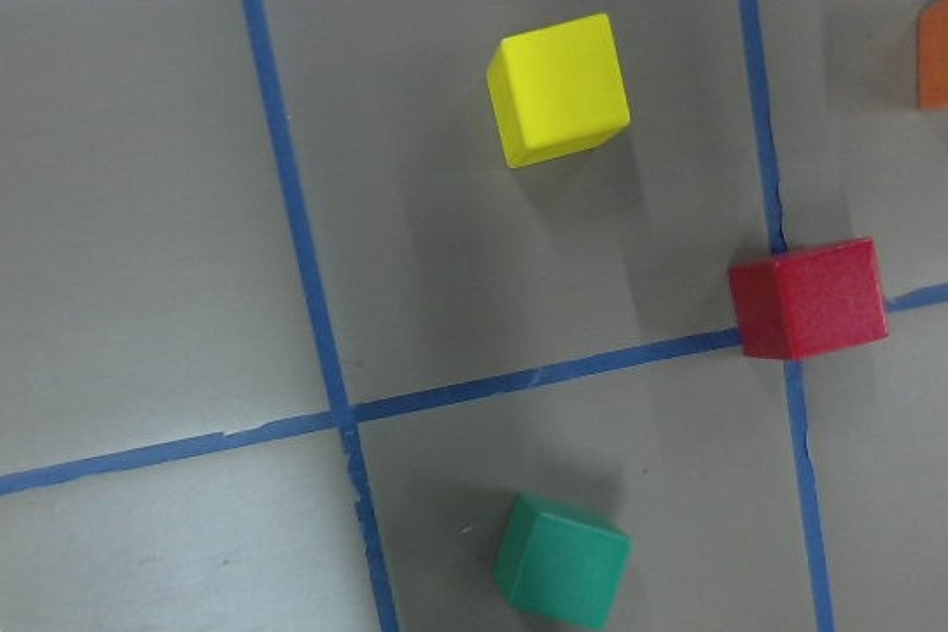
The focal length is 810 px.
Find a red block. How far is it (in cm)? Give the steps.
Pixel: (810, 301)
Endpoints: (799, 251), (820, 352)
Apparent size = √((820 − 799)² + (352 − 251)²) = 103 px
Physical size ≈ 4.9 cm
Depth = focal length × physical size ÷ apparent size = 810 × 4.9 ÷ 103 = 38.5 cm
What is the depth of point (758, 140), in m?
0.420
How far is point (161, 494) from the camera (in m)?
0.425
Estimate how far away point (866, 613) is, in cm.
45.6
